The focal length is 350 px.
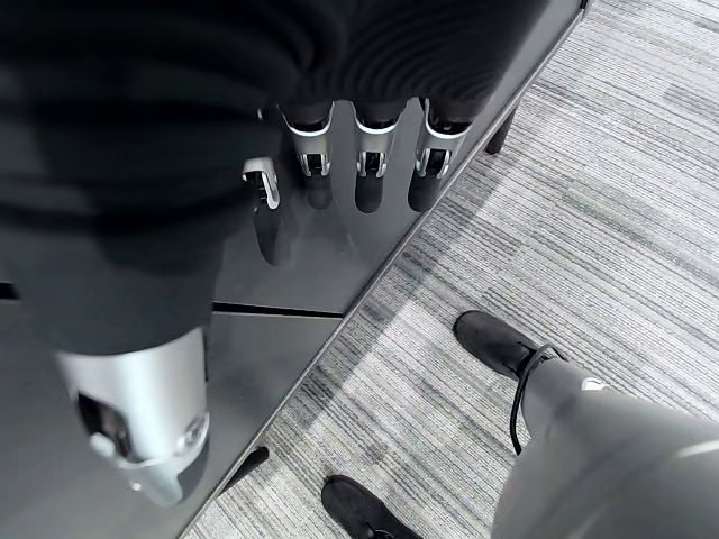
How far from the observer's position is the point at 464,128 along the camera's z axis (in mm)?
115

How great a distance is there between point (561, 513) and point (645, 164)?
1.943 feet

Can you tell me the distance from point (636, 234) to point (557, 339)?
0.642 ft

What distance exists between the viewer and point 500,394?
54.7 cm

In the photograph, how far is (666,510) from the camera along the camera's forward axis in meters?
0.137

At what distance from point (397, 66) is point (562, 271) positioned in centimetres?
58.7

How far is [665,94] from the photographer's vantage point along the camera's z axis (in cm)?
55.3

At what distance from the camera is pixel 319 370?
63.4cm

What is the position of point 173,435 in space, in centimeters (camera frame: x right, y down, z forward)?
(-3.6, 3.2, 7.7)

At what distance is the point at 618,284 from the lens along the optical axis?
0.530 metres

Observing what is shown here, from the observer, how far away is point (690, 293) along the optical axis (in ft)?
1.659

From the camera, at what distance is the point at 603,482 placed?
0.171m

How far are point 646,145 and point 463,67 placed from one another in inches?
26.80

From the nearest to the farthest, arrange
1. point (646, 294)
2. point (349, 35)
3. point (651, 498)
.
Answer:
point (349, 35) → point (651, 498) → point (646, 294)

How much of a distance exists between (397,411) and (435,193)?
1.612 feet

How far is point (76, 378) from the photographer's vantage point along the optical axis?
6.2 centimetres

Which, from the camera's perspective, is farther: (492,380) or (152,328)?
(492,380)

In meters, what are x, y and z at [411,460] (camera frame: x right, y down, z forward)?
(0.113, 0.279, 0.570)

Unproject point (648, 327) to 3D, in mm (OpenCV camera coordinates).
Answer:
(442, 59, 513)

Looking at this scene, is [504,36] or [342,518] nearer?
[504,36]

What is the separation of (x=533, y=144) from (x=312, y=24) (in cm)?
65.7

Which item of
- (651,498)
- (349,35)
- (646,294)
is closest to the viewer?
(349,35)

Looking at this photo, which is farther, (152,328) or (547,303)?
(547,303)
